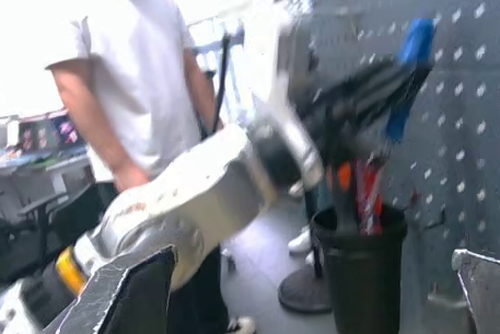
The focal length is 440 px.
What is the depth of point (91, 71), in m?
0.998
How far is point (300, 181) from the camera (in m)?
0.324
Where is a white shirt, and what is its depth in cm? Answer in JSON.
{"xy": [116, 20], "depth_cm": 99.7}
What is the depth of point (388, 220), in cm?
37.2
